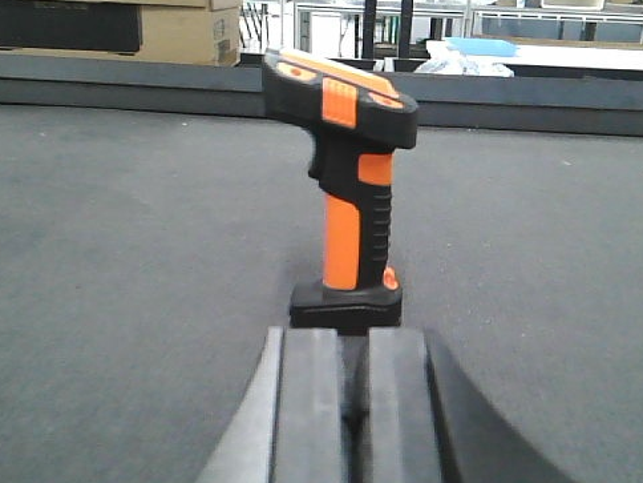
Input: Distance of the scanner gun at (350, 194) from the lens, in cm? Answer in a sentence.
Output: The estimated depth of the scanner gun at (350, 194) from the camera is 41.9 cm.
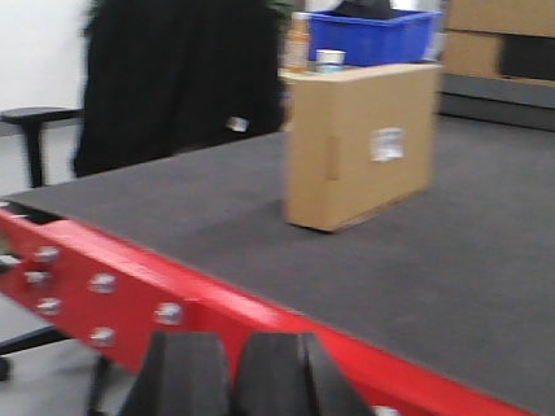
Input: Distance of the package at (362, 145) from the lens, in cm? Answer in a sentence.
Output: The estimated depth of the package at (362, 145) from the camera is 65.1 cm.
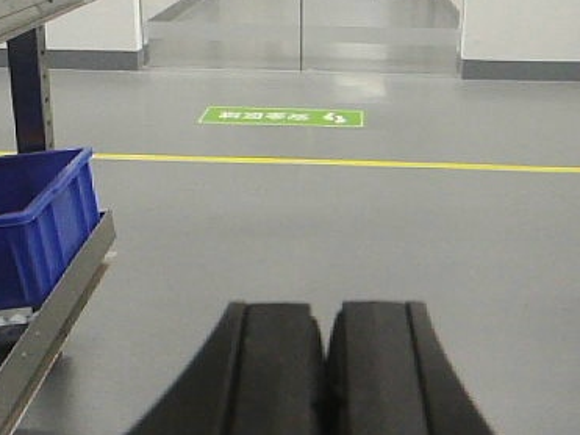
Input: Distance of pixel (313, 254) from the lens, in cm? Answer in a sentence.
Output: The estimated depth of pixel (313, 254) from the camera is 223.3 cm.
